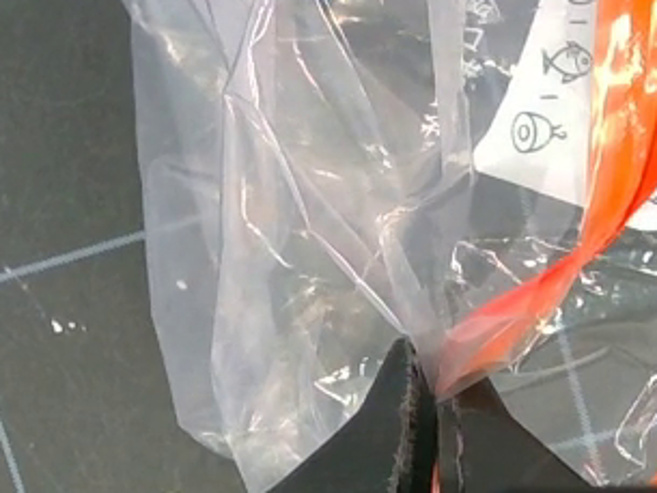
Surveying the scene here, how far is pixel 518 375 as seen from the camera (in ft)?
0.916

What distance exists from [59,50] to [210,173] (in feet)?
0.238

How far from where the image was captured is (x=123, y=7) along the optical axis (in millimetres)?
300

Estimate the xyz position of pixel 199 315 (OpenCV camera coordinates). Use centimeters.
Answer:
(-4.3, 2.4, 30.0)

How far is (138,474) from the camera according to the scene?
318 millimetres

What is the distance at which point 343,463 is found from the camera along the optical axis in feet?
0.303

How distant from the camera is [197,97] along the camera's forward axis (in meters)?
0.286

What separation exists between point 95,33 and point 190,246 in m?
0.080

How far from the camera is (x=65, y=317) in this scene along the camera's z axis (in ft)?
1.043

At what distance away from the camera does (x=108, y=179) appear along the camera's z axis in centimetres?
30.8

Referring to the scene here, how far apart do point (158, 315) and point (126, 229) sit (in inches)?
1.26

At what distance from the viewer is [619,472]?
0.897ft

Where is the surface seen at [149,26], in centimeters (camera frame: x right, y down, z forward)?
(-5.8, -7.3, 29.3)

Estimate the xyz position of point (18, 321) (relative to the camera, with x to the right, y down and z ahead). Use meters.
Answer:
(-0.110, 0.027, 0.323)

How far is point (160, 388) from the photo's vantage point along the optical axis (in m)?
0.312

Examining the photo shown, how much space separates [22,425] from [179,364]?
0.067 meters
